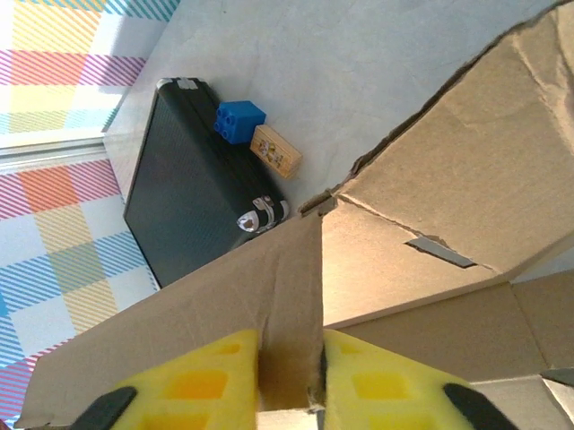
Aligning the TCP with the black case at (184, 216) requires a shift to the left.
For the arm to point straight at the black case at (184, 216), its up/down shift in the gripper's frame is 11.6 cm down.
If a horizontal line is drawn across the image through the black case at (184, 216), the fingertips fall below it.
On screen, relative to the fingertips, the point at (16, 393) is lower.
